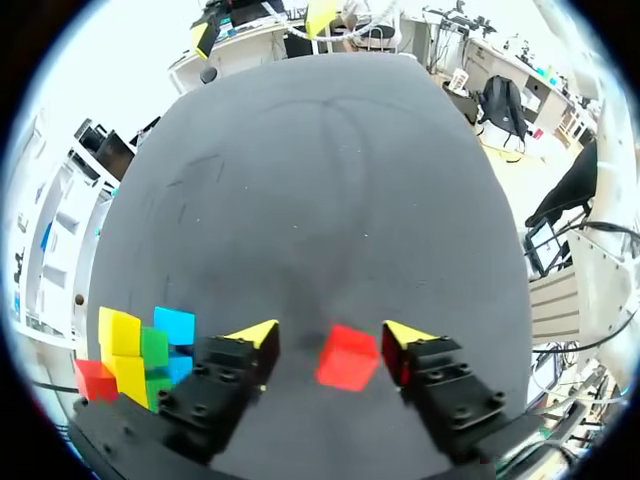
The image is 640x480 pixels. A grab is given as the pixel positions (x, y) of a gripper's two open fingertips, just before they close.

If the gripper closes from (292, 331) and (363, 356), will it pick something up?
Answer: No

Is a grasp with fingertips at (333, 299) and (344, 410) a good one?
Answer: Yes

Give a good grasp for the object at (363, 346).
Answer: [[313, 345], [384, 366]]

